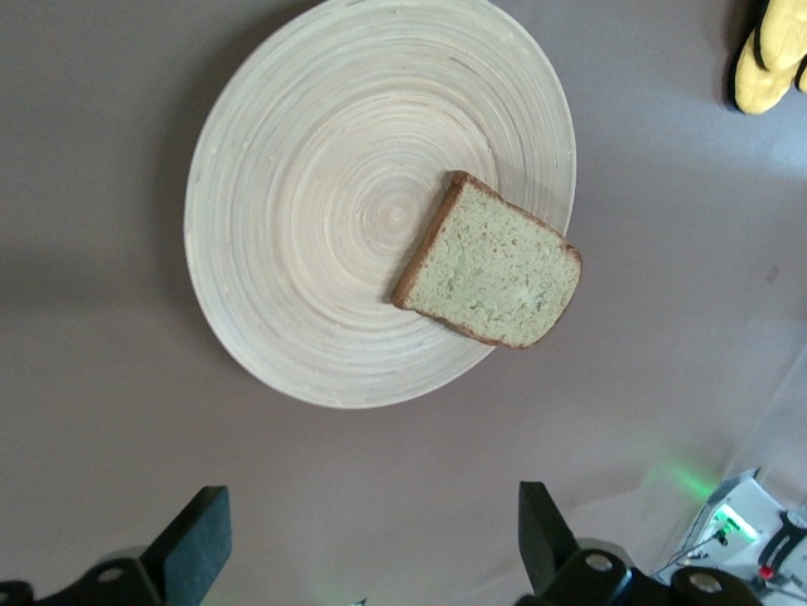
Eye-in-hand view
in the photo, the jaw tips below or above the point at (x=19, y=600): Above.
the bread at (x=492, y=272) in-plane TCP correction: 7.9 cm to the right, then 7.1 cm up.
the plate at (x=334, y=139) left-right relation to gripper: Left.
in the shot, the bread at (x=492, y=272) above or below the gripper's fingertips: Above.
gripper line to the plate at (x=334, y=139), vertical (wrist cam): 16.0 cm up.
